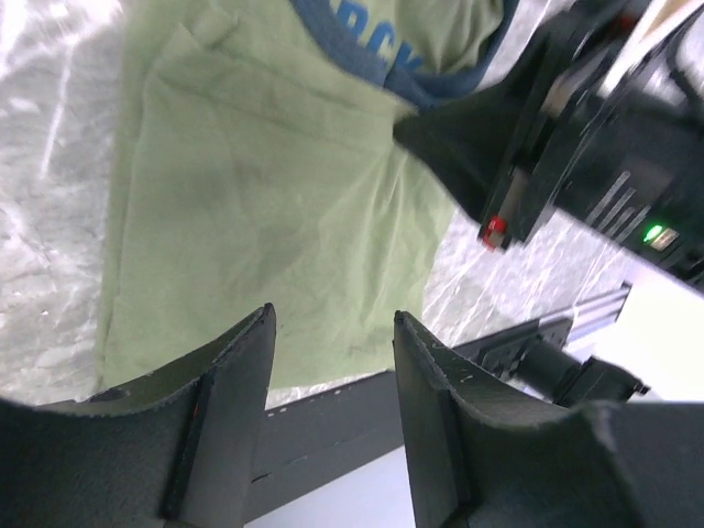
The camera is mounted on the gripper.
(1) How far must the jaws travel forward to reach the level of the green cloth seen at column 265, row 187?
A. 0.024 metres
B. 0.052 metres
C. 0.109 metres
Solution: C
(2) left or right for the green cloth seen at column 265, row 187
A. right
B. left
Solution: B
